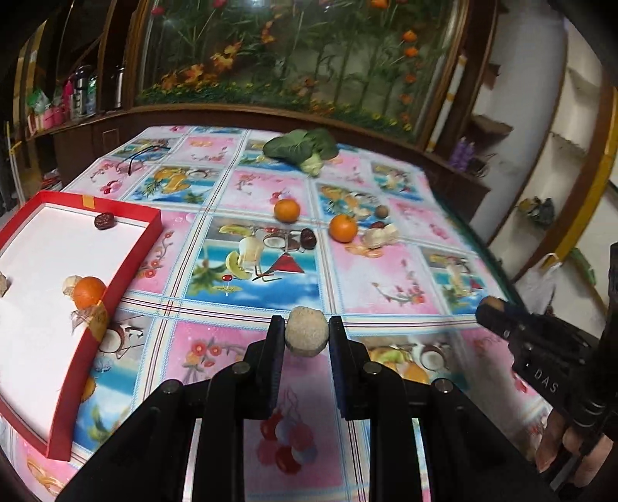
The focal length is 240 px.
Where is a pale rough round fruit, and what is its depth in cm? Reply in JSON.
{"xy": [307, 333], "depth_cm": 11.1}
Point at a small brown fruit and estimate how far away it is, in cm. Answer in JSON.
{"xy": [381, 211], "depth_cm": 35.8}
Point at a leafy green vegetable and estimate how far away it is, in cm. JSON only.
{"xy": [305, 149], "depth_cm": 40.6}
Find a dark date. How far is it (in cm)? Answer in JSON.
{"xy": [103, 221], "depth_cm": 19.8}
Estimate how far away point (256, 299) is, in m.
0.205
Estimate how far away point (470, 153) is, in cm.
112.1
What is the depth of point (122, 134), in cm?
94.0
